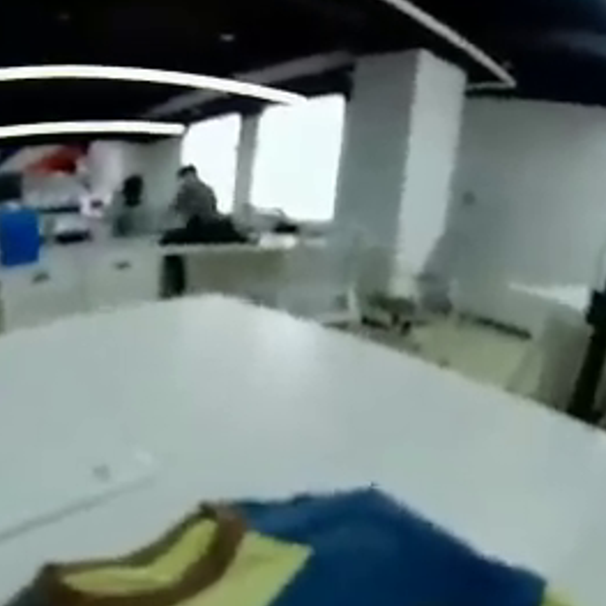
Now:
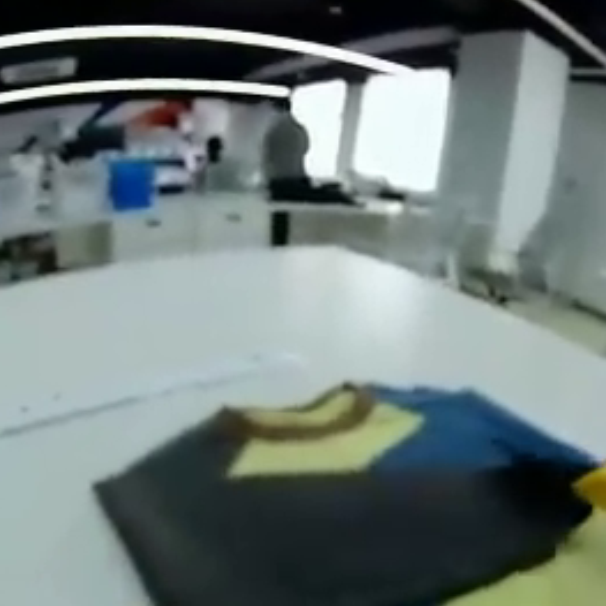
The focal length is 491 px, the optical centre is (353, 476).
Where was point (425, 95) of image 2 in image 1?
[319, 123]
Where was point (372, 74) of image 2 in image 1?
[267, 105]
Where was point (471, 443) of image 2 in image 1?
[369, 586]
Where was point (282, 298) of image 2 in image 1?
[146, 373]
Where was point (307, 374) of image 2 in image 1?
[163, 489]
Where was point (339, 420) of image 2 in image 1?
[191, 575]
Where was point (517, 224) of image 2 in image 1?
[417, 246]
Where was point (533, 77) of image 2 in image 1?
[429, 96]
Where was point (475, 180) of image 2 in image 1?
[373, 205]
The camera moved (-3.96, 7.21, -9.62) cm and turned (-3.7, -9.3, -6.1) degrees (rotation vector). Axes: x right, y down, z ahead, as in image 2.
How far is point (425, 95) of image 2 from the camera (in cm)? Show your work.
Same point in image 1: (319, 123)
Lens distortion: too large to triangulate
Estimated depth ≈ 417.4 cm
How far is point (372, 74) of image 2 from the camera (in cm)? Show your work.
Same point in image 1: (267, 105)
Lens distortion: too large to triangulate
Estimated depth ≈ 451.3 cm
